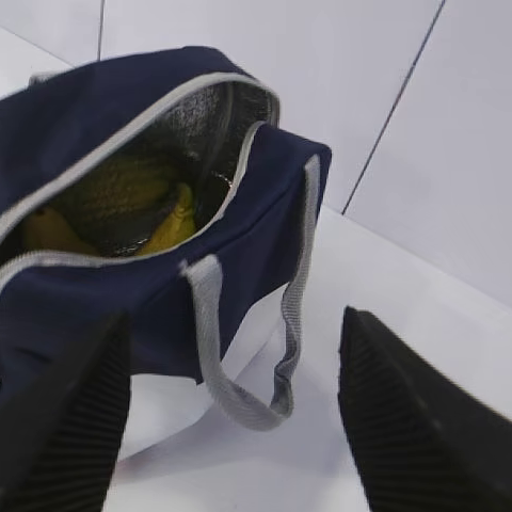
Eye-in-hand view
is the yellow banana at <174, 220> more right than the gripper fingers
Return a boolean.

False

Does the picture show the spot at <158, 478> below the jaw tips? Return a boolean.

True.

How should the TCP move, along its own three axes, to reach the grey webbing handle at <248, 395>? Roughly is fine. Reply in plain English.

The fingertips will meet the grey webbing handle at <248, 395> after a gripper-frame move of 0.01 metres to the right, 0.11 metres down and 0.11 metres forward.

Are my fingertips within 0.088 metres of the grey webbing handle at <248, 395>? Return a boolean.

False

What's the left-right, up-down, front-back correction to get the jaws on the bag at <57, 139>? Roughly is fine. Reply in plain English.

You'd move 0.09 metres to the left, 0.01 metres up and 0.17 metres forward.

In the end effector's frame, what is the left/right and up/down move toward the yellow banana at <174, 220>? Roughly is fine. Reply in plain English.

The alignment correction needed for the yellow banana at <174, 220> in the end effector's frame is 0.05 metres to the left and 0.10 metres down.

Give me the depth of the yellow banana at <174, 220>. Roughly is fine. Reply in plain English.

It's about 0.44 metres away.

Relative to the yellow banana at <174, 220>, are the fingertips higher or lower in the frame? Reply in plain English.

The fingertips are lower in the frame.

